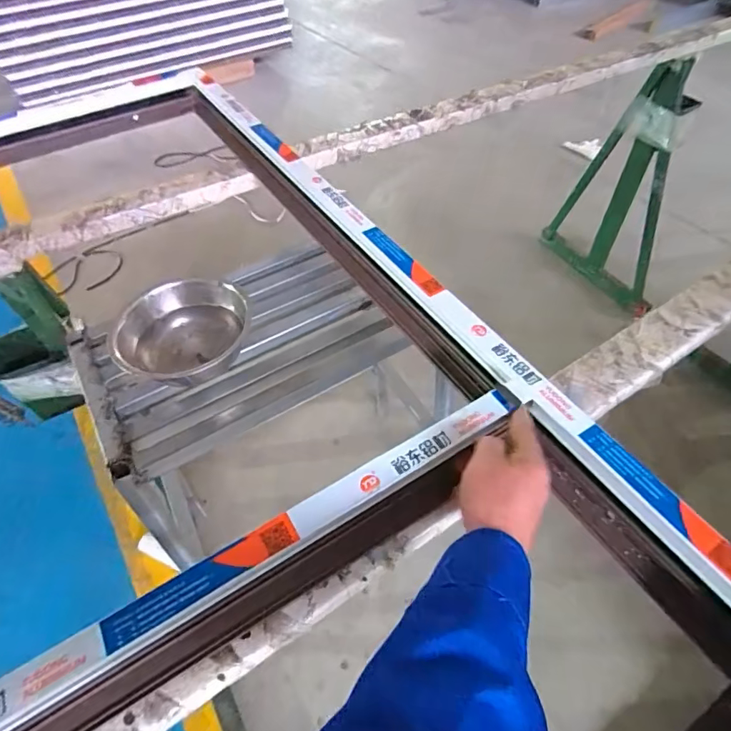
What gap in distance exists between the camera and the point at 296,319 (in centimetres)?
80.6

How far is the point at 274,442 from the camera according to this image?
1438 millimetres

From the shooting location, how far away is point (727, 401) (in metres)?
1.50

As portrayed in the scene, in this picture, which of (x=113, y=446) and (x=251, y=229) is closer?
(x=113, y=446)

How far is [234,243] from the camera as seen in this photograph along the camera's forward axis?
215.3 cm

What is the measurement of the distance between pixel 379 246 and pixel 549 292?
1.47 m

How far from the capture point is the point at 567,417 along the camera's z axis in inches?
18.08

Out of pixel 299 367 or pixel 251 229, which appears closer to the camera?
pixel 299 367

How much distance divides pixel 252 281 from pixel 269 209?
1.41 metres

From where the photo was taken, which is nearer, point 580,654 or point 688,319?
point 688,319

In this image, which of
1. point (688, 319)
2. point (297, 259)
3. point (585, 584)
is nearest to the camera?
point (688, 319)

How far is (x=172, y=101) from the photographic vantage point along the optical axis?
104.3 centimetres

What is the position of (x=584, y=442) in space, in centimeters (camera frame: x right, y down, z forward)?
(20.3, 7.1, 44.3)

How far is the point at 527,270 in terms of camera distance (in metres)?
1.99

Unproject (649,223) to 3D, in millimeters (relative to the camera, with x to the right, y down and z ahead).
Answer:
(905, -453, 1532)

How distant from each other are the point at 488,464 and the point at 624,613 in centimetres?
101.1

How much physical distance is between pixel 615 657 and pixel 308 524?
1037mm

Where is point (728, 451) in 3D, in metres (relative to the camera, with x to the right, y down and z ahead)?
(1.063, 0.251, 1.397)

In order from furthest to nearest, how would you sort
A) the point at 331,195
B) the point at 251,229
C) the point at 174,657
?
1. the point at 251,229
2. the point at 331,195
3. the point at 174,657

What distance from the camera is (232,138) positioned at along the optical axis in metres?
0.95

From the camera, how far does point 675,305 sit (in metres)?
0.65

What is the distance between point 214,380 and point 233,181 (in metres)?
0.39

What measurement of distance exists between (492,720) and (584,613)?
1072 mm
